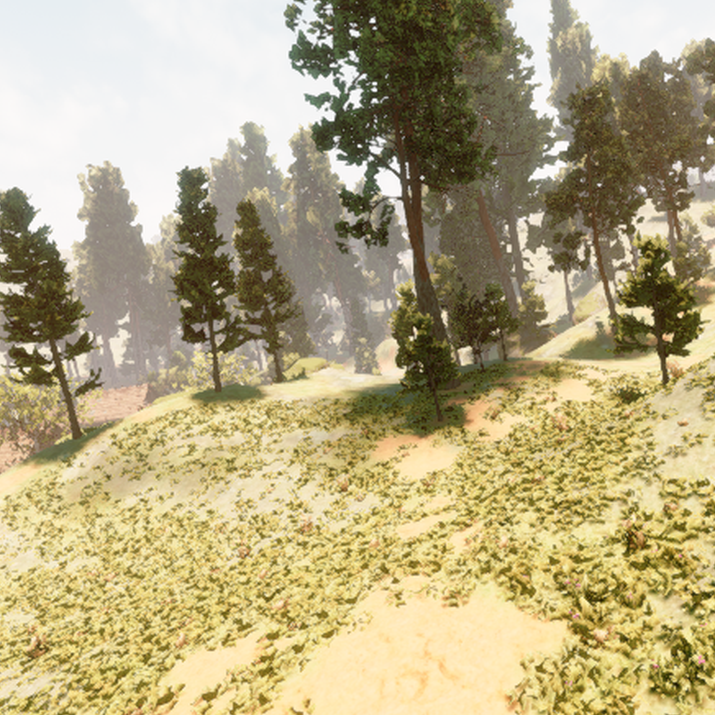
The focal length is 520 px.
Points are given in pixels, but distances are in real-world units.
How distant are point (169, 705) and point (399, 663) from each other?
557 cm

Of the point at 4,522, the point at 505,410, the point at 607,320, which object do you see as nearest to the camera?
the point at 505,410

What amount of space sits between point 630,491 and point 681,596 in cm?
404

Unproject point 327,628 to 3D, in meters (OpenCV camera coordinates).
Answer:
(-0.65, 6.81, 14.54)

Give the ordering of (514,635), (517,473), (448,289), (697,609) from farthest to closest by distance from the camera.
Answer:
(448,289), (517,473), (514,635), (697,609)

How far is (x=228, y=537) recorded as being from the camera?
25.4 m

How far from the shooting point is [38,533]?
31.0 metres

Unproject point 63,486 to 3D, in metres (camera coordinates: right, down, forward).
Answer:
(-16.61, 7.07, 33.54)

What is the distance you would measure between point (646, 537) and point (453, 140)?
28.7m

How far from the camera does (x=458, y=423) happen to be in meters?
28.5

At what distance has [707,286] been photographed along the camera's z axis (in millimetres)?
50806

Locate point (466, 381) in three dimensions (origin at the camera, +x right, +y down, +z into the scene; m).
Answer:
(7.70, 1.50, 36.11)

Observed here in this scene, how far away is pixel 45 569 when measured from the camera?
93.7 ft

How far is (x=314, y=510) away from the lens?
24.9m

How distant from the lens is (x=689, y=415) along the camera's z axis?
590 inches

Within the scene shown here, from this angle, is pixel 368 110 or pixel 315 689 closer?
pixel 315 689

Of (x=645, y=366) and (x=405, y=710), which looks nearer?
(x=405, y=710)

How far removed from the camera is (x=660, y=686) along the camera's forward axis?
8882 mm

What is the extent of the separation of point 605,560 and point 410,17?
29.1 metres

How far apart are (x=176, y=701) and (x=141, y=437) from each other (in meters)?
23.9

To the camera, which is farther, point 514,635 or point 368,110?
point 368,110

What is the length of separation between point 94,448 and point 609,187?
146ft

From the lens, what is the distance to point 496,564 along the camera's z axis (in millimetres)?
14056
